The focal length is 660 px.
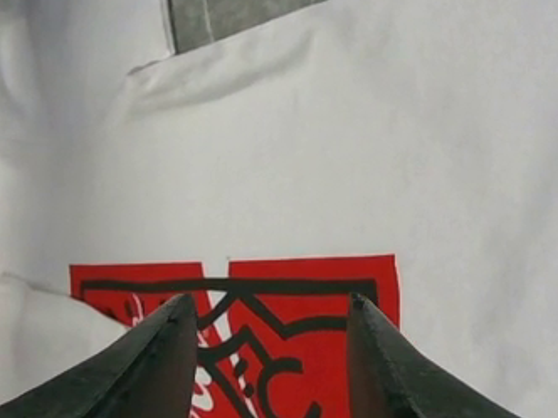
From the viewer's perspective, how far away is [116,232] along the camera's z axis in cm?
41.5

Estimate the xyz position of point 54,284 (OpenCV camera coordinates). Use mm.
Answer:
(-156, 53, 461)

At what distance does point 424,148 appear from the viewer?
0.903 feet

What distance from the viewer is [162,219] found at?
1.265 ft

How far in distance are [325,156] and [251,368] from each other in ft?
0.379

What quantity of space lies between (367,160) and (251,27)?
0.328 feet

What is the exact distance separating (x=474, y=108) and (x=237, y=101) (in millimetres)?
132

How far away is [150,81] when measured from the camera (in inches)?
15.48

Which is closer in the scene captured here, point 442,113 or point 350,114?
point 442,113

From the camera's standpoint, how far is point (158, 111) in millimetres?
389

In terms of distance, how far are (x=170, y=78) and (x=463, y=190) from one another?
0.192 meters

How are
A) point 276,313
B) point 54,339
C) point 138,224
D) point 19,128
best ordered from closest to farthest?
point 276,313, point 138,224, point 54,339, point 19,128

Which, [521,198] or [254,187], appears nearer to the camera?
[521,198]

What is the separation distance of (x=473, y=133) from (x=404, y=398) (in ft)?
0.633

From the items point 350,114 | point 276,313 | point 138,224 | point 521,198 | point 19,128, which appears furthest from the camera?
point 19,128

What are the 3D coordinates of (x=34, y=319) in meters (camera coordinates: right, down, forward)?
(-0.177, 0.081, 0.479)

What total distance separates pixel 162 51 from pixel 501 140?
21.3 cm

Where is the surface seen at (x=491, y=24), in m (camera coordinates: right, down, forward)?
(0.083, -0.072, 0.257)

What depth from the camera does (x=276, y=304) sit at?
327 mm

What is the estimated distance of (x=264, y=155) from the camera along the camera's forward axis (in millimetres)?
334

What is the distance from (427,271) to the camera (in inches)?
10.77

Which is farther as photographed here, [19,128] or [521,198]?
[19,128]

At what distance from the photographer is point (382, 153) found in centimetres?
28.9
